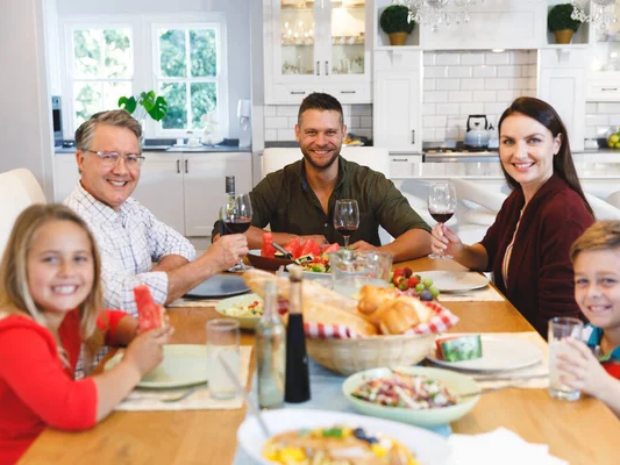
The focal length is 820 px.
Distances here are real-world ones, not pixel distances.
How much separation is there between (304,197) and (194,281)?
1.16 metres

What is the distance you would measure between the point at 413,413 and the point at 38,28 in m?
2.69

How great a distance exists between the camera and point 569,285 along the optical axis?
221 cm

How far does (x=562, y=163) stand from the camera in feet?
8.09

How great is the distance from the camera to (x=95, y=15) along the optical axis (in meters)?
7.44

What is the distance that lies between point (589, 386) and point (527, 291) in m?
1.00

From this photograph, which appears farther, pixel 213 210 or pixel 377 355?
pixel 213 210

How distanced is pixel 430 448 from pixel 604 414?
15.7 inches

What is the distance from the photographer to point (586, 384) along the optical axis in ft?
4.63

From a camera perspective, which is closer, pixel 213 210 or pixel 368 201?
pixel 368 201

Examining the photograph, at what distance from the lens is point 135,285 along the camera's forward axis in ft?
6.59

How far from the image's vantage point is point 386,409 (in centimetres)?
129

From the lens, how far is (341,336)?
1468 millimetres

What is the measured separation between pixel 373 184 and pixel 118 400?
1.97 m

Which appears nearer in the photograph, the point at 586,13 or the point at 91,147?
the point at 91,147

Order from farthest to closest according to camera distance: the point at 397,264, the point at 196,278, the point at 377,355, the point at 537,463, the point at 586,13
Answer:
the point at 586,13 > the point at 397,264 > the point at 196,278 > the point at 377,355 > the point at 537,463

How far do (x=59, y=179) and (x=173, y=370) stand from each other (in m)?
5.54

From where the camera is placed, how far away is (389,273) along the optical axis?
2024 millimetres

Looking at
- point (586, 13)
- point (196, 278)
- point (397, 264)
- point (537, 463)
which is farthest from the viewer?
point (586, 13)

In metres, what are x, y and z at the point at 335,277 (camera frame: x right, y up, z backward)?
(0.06, -0.11, -1.94)

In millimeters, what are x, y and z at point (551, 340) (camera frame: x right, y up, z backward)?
(432, -192, -1471)

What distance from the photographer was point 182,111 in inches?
302

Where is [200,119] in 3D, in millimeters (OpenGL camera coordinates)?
(-1015, 1053, -7665)
